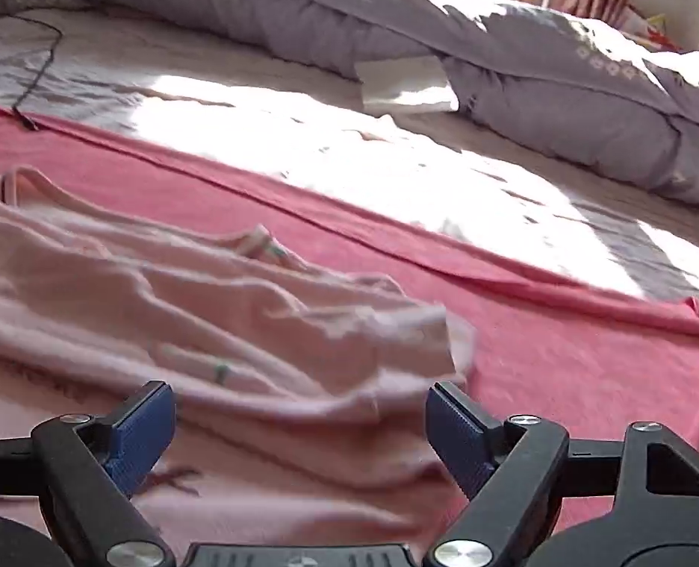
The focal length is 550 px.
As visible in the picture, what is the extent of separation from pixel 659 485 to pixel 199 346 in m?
0.21

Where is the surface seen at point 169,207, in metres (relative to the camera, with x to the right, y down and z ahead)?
(-0.130, -0.055, 0.388)

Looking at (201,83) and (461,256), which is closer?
(461,256)

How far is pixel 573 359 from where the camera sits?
0.37m

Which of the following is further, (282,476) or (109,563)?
(282,476)

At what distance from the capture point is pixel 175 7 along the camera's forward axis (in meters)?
0.90

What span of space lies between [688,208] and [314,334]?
2.741 ft

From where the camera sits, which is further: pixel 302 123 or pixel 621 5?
pixel 621 5

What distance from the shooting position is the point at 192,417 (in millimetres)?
219

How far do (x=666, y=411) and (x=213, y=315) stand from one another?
30.6cm

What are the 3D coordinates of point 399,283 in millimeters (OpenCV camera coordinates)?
(35, 0, 391)

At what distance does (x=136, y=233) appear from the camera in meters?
0.32

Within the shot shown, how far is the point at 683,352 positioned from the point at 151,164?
1.588 ft

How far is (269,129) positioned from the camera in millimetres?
592

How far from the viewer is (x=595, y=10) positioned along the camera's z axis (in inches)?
72.40

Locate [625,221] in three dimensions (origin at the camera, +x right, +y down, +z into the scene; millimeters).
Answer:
(366, -77, 672)

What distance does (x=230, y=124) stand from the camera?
58.0cm

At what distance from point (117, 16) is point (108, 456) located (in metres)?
1.09

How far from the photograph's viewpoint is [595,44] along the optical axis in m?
0.84

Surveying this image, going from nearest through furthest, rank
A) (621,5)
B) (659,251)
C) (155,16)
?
(659,251), (155,16), (621,5)

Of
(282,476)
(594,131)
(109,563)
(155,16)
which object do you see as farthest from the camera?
(155,16)

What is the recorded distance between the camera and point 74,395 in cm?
21.1

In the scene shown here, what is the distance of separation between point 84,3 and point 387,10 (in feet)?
1.98
